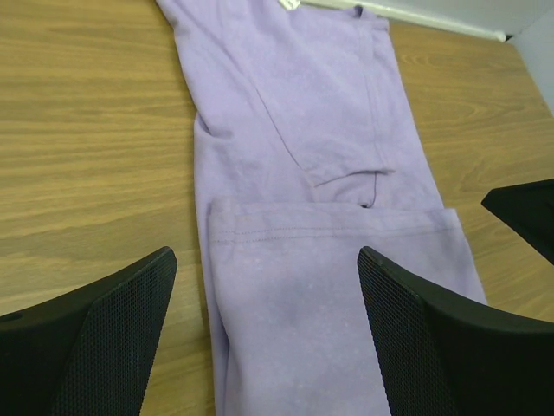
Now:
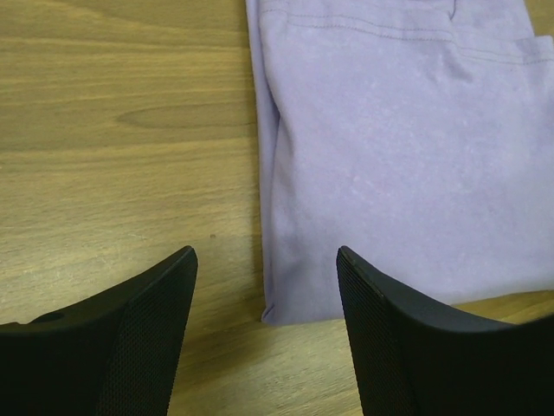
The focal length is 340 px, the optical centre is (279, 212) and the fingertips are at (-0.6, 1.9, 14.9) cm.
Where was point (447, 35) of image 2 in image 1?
[370, 231]
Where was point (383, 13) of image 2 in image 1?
[315, 218]
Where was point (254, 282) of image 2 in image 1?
out of view
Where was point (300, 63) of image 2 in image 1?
[246, 279]
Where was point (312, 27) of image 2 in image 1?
[256, 241]
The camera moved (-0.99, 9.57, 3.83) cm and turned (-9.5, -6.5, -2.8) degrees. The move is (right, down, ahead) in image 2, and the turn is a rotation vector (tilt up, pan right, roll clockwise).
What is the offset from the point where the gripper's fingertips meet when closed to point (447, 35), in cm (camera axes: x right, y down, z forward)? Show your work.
Match in image 1: (370, 231)
Lens distortion: small
Corrected for the turn = (370, 231) rotated by (9.5, 6.5, 2.8) degrees = (414, 180)
Disparity in y = 180 − 35 = 145 px
Pixels from centre = 180 − 212 = -32 px
Depth = (focal length × move down − pixels from centre × move ahead) / disparity = (340 × 9.57 − (-32) × 3.83) / 145 = (3253.8 − (-122.56)) / 145 = 3376.36 / 145 = 23.3 cm
Right of the camera ≈ 11.8 cm
Down from the camera ≈ -12.3 cm
From the fingertips = (right, down, depth) − fingertips = (11.8, -12.3, 23.3) − (-0.6, 1.9, 14.9) = (12.4, -14.2, 8.4) cm
Would the fingertips close on that exact spot? no
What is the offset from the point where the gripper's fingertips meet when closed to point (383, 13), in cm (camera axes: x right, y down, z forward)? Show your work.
Match in image 1: (315, 218)
Lens distortion: small
Corrected for the turn = (315, 218) rotated by (9.5, 6.5, 2.8) degrees = (356, 164)
Disparity in y = 164 − 13 = 151 px
Pixels from centre = 164 − 212 = -48 px
Depth = (focal length × move down − pixels from centre × move ahead) / disparity = (340 × 9.57 − (-48) × 3.83) / 151 = (3253.8 − (-183.84)) / 151 = 3437.64 / 151 = 22.8 cm
Right of the camera = (x − centre x) × depth / focal length = (383 − 279) × 22.8 / 340 = 7.0 cm
Down from the camera = (y − centre y) × depth / focal length = (13 − 212) × 22.8 / 340 = -13.3 cm
From the fingertips = (right, down, depth) − fingertips = (7.0, -13.3, 22.8) − (-0.6, 1.9, 14.9) = (7.6, -15.2, 7.9) cm
Would the fingertips close on that exact spot? no
